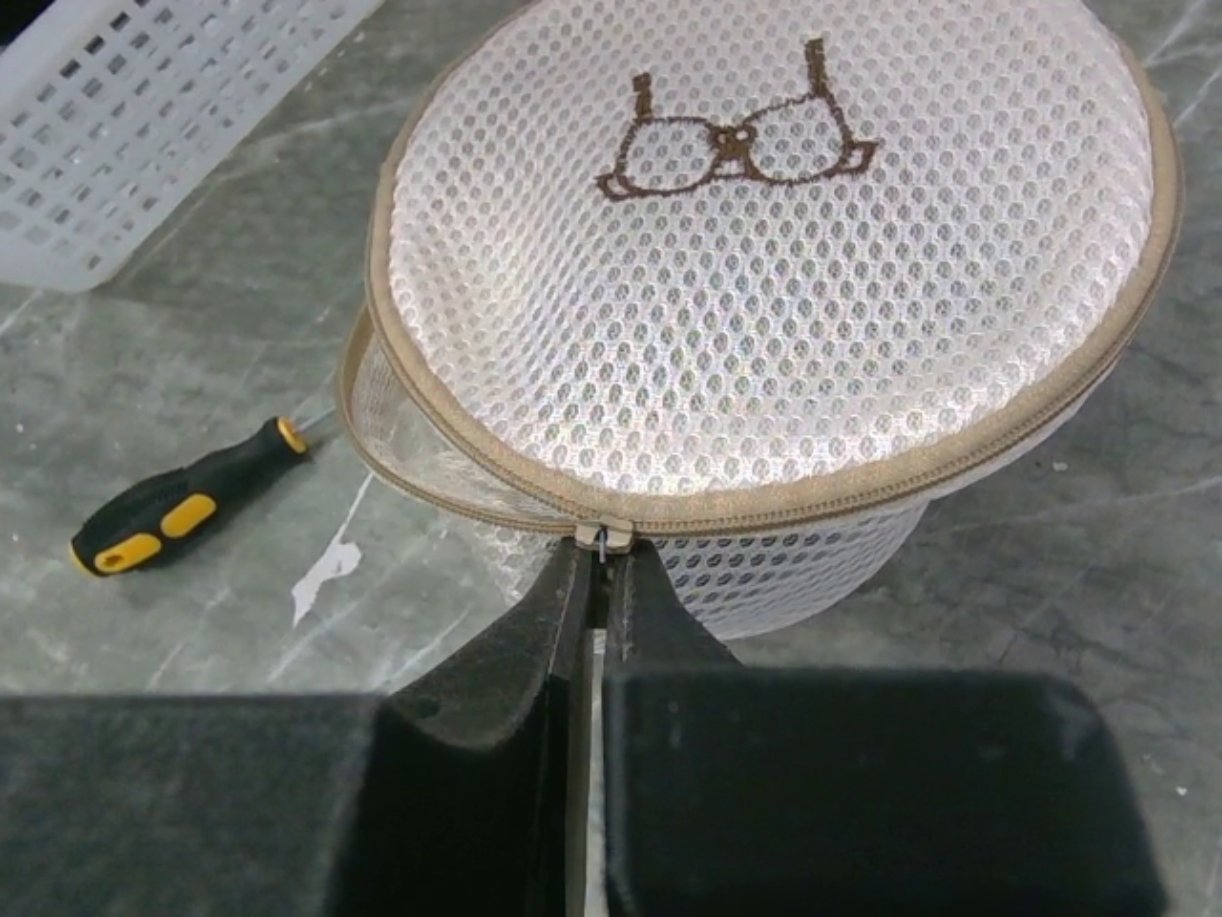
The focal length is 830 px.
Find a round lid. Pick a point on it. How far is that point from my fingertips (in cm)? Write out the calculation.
Where the fingertips would meet: pixel (612, 559), depth ≈ 14.9 cm
Round lid: pixel (774, 230), depth ≈ 15.6 cm
Ahead = object depth − fingertip depth = 15.6 − 14.9 = 0.7 cm
Right of the fingertips ≈ 3.0 cm
Down from the fingertips ≈ -6.1 cm
Straight-line distance = √(ahead² + right² + down²) = √(0.7² + 3.0² + (-6.1)²) = 6.8 cm
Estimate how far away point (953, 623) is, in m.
0.249
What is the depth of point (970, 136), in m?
0.157
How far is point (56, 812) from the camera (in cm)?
3.0
